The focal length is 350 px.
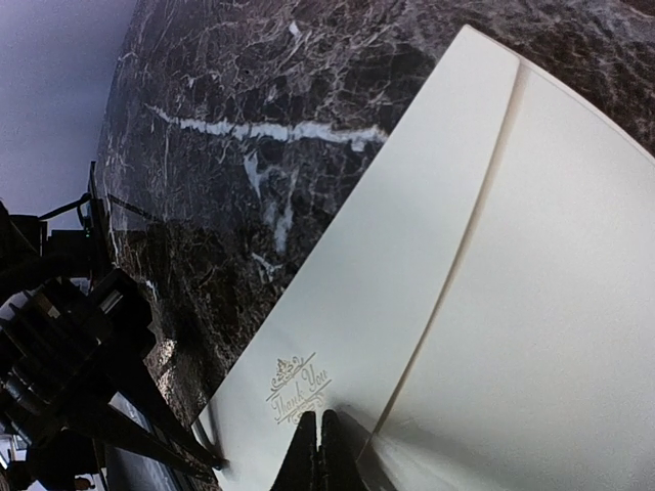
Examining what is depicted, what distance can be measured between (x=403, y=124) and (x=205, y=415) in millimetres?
164

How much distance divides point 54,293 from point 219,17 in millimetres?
162

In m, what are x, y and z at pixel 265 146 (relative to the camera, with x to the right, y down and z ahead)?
(-0.019, -0.036, 0.122)

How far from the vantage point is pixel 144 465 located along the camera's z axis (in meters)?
0.283

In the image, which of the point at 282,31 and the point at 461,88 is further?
the point at 282,31

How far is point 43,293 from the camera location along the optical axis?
0.068 meters

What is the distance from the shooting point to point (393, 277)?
8.1cm

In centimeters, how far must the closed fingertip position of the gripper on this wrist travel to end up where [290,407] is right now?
1.9

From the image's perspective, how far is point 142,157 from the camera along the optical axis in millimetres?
246

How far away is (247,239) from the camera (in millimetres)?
130

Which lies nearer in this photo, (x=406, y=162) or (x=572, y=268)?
(x=572, y=268)

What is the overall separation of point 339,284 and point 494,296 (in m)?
0.043

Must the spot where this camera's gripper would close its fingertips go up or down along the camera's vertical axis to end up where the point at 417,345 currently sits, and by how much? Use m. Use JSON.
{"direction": "up", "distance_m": 0.029}

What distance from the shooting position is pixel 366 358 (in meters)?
0.086

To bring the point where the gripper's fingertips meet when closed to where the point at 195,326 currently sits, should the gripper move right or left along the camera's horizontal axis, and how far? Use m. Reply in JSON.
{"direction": "left", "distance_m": 0.062}

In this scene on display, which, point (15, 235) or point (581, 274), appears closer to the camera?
point (581, 274)

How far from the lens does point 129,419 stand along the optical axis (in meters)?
0.127

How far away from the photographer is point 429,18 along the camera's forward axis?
0.238 ft

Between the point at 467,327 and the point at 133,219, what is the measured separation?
0.881ft

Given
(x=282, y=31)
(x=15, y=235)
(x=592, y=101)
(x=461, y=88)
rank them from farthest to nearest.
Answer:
(x=15, y=235)
(x=282, y=31)
(x=461, y=88)
(x=592, y=101)

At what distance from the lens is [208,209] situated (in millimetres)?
155

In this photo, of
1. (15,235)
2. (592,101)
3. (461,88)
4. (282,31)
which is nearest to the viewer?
(592,101)

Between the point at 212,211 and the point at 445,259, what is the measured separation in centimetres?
11.1

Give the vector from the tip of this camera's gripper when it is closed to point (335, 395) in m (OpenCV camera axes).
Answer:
(0.005, -0.009, 0.001)

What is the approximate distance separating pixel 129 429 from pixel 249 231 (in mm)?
104

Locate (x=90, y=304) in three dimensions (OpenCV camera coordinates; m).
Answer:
(-0.060, 0.015, 0.078)

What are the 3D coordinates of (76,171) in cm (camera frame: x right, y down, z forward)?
(-42.3, -13.1, 50.4)
